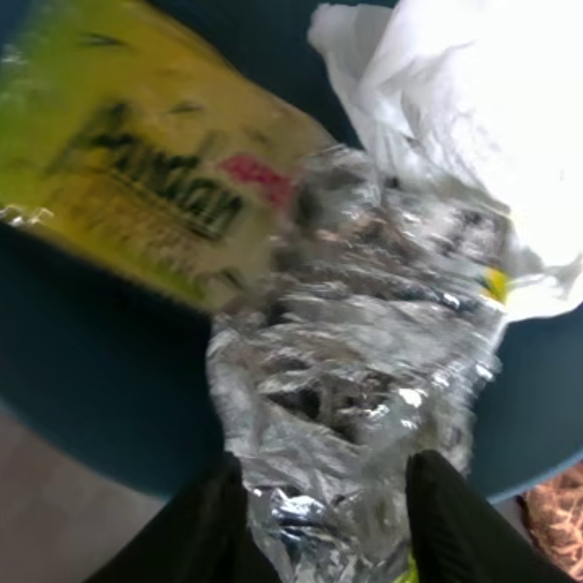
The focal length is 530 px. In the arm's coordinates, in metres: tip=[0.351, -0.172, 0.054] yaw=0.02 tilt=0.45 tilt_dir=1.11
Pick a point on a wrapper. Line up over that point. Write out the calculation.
Wrapper: pixel (352, 350)
Spot straight below the gripper: (320, 478)
Offset right in the picture ≈ 0.008 m
Offset up in the picture ≈ 0.022 m
Picture right, in the arm's axes = (cos(yaw), sin(yaw)) = (cos(0.02), sin(0.02)) = (1.000, 0.020)
Picture up, in the arm's axes = (-sin(yaw), cos(yaw)) = (-0.020, 1.000)
Move = offset right × picture right + offset up × picture up = 0.008 × (1.000, 0.020) + 0.022 × (-0.020, 1.000) = (0.008, 0.022) m
Goal = tip + move = (0.351, -0.172) + (0.008, 0.022) = (0.359, -0.150) m
Length of the move = √(0.008² + 0.022²) = 0.023 m
Lined up already (within 0.02 m)? 0.023 ≥ 0.02, so no
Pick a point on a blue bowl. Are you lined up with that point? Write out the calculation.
Blue bowl: pixel (75, 350)
Spot straight below the gripper: (320, 478)
Offset right in the picture ≈ -0.048 m
Offset up in the picture ≈ 0.020 m
Picture right, in the arm's axes = (cos(yaw), sin(yaw)) = (cos(0.02), sin(0.02)) = (1.000, 0.020)
Picture up, in the arm's axes = (-sin(yaw), cos(yaw)) = (-0.020, 1.000)
Move = offset right × picture right + offset up × picture up = -0.048 × (1.000, 0.020) + 0.020 × (-0.020, 1.000) = (-0.048, 0.019) m
Goal = tip + move = (0.351, -0.172) + (-0.048, 0.019) = (0.303, -0.153) m
Length of the move = √((-0.048)² + 0.019²) = 0.052 m
Lined up (within 0.02 m)? 0.052 ≥ 0.02, so no
